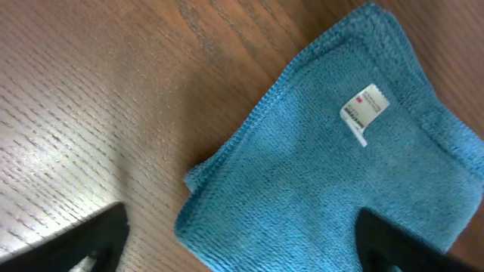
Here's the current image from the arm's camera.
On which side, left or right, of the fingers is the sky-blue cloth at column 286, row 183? right
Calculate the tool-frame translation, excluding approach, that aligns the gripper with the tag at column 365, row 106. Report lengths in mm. right by 79 millimeters, up by 24 millimeters
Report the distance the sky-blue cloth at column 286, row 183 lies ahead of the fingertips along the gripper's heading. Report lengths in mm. 47 millimeters
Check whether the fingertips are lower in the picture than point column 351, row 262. no
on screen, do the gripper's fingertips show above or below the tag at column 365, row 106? below
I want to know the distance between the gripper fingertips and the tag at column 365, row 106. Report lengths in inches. 4.4 inches
